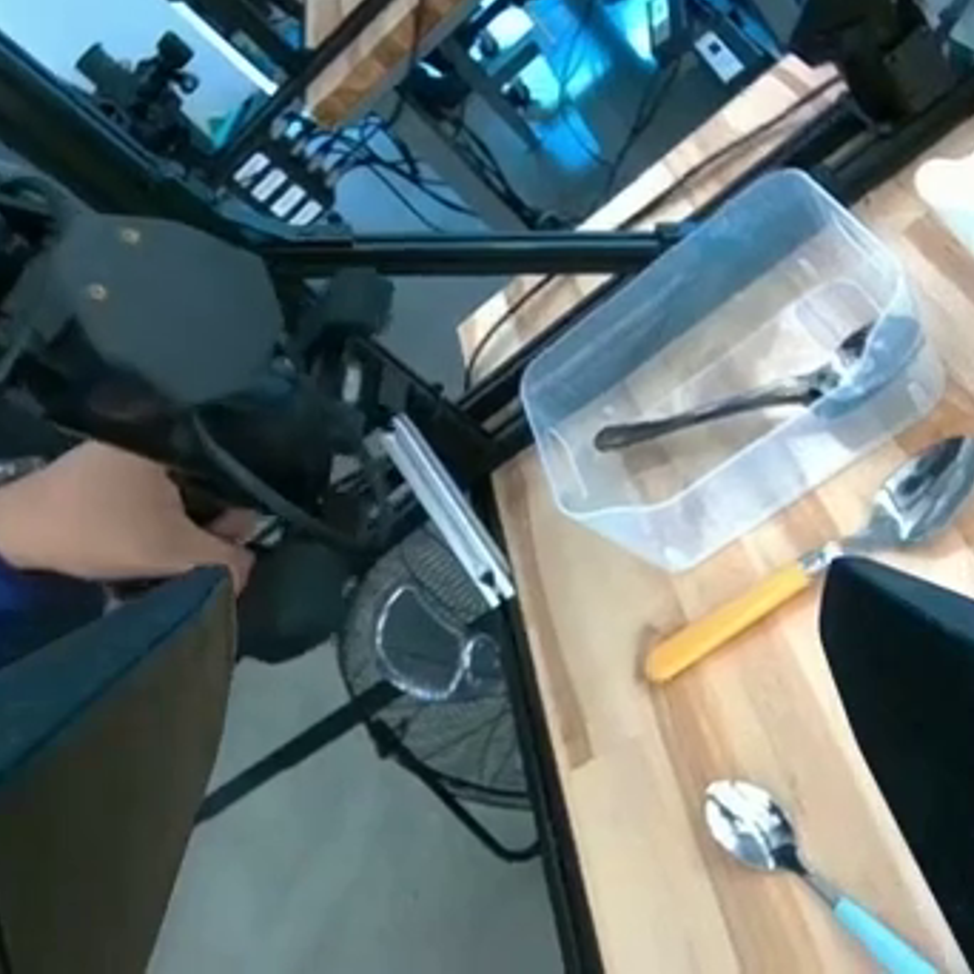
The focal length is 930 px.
Operator: How far to the left or right of where the gripper is pointing is the spoon at pixel (932, 485)?
Robot: right 19.8 centimetres
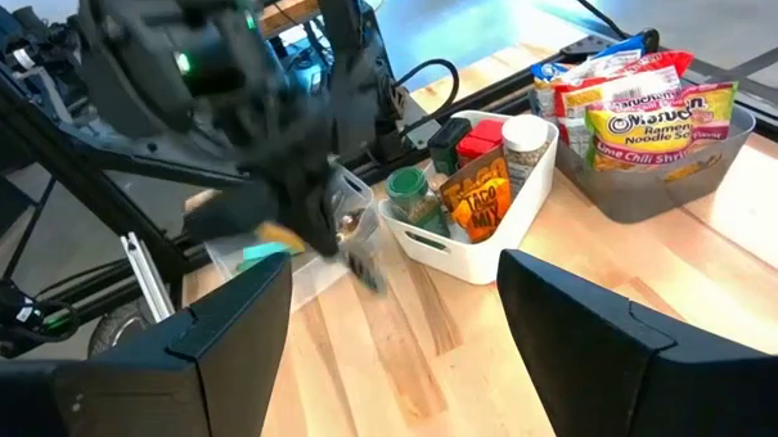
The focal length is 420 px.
Operator: How far to the left or right of where the gripper is pointing is the white bin at pixel (462, 258)?
Robot: right 8.9 centimetres
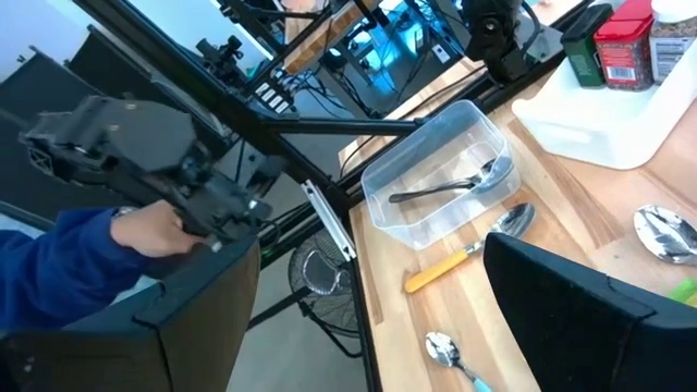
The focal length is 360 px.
Operator: How far to the left or right of where the gripper is pointing is the spoon at pixel (667, 233)?
Robot: right 27.5 centimetres
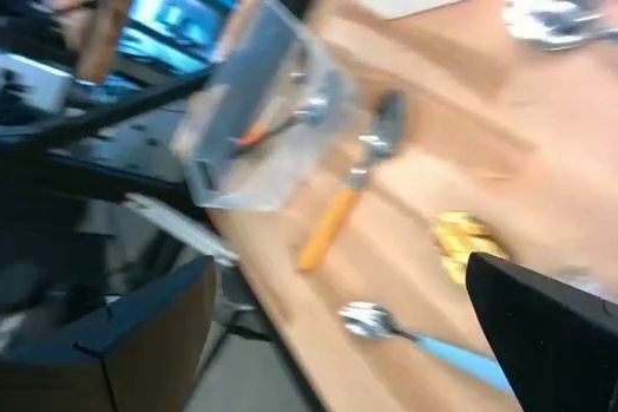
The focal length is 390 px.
Operator: How far to the left or right of where the gripper is pointing is the handle at pixel (317, 246)?
Robot: left 0.7 centimetres
